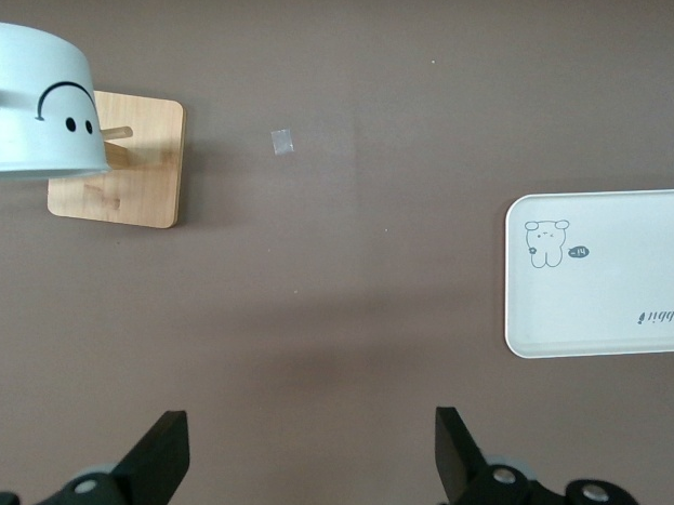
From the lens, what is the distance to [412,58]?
52.8cm

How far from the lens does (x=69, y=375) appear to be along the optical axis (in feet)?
1.837

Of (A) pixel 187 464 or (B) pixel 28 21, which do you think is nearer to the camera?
(A) pixel 187 464

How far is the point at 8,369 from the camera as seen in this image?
0.558 m

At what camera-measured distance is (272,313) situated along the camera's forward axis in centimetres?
55.5

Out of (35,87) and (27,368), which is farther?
(27,368)

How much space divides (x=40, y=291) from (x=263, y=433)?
13.79 inches

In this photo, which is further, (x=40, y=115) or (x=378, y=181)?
(x=378, y=181)

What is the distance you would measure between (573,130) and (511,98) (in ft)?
0.303

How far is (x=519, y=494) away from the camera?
9.6 centimetres

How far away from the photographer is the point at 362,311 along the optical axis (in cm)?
55.7

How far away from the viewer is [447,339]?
56.1 centimetres

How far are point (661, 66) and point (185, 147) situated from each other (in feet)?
2.020

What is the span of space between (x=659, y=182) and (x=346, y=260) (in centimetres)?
42.5

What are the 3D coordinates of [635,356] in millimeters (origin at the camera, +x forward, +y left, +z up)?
(566, -412, -143)

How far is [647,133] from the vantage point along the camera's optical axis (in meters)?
0.540

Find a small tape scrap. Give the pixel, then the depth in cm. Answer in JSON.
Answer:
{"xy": [281, 142], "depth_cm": 53.6}

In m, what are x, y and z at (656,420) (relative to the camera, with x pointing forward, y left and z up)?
(0.575, -0.448, -0.235)
